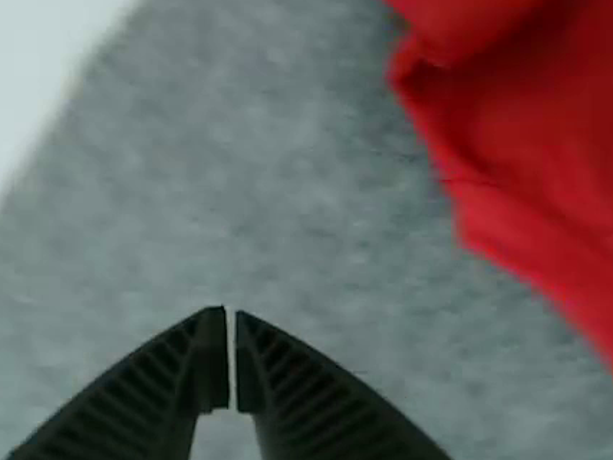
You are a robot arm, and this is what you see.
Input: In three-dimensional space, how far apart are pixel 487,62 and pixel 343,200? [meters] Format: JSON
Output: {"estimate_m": 0.073}
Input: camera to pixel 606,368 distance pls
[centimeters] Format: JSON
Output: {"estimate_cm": 21.6}
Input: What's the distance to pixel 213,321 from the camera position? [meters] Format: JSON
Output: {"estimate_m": 0.127}
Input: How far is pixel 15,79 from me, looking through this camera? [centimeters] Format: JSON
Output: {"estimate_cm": 32.4}
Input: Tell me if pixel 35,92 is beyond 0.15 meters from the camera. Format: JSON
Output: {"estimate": true}
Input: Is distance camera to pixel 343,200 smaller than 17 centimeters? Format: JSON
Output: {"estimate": false}
